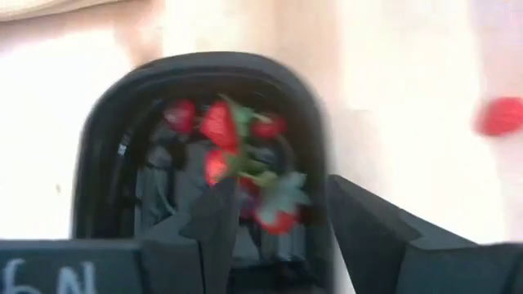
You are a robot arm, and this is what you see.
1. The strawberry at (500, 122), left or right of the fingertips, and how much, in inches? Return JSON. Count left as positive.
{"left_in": -5.9}
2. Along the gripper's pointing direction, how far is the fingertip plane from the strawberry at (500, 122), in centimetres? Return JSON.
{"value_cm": 7.4}
